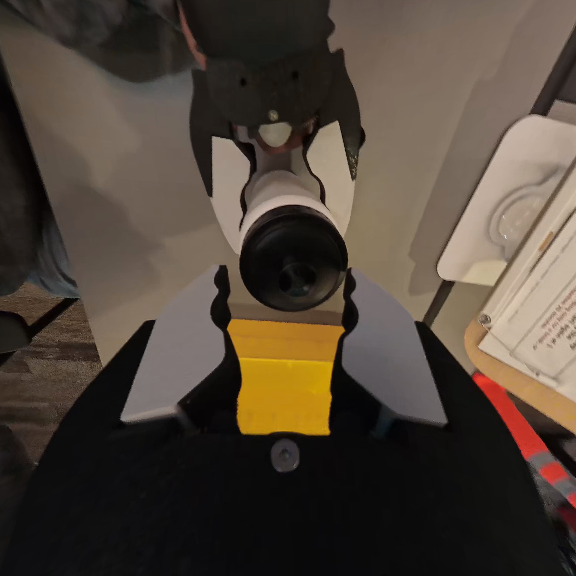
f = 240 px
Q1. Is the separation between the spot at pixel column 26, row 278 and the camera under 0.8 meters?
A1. Yes.

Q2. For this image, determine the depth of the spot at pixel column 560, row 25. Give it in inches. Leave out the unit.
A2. 10.1

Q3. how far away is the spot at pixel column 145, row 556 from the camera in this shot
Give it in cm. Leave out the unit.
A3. 3.7

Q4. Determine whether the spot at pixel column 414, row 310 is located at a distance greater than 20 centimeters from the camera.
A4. Yes.

